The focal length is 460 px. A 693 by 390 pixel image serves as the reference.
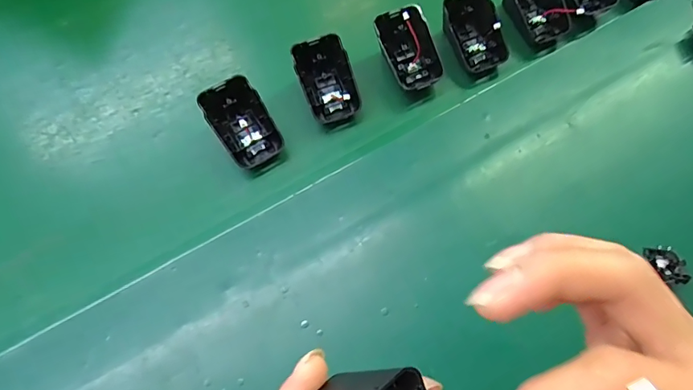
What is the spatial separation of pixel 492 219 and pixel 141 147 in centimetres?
30.0

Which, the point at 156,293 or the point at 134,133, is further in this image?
the point at 134,133

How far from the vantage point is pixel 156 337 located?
33.7 centimetres

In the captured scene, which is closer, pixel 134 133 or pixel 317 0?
pixel 134 133

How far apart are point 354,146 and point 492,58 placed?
0.504ft

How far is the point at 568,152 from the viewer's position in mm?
367

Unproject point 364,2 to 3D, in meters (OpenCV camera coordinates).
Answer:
(0.042, -0.401, 0.984)

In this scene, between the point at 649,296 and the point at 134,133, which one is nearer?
the point at 649,296

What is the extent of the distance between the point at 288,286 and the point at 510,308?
233 millimetres

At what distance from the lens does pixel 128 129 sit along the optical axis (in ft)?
1.377

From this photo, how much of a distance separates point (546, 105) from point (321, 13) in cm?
67.8

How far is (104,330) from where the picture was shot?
340 millimetres

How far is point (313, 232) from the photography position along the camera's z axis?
0.357 meters

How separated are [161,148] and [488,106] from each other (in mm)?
286

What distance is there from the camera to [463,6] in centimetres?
41.1

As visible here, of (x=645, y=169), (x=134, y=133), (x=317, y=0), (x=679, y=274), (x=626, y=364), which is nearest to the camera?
(x=626, y=364)

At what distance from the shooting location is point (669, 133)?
367 millimetres

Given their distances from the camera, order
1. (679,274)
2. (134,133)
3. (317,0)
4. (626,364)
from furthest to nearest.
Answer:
1. (317,0)
2. (134,133)
3. (679,274)
4. (626,364)

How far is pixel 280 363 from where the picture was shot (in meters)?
0.322

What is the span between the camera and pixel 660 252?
1.019 ft

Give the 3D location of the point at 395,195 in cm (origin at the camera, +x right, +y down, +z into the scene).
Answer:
(4.0, 0.0, 36.6)

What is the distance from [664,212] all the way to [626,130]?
76 millimetres

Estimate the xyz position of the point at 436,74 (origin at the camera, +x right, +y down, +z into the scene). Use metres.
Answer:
(0.080, -0.105, 0.402)
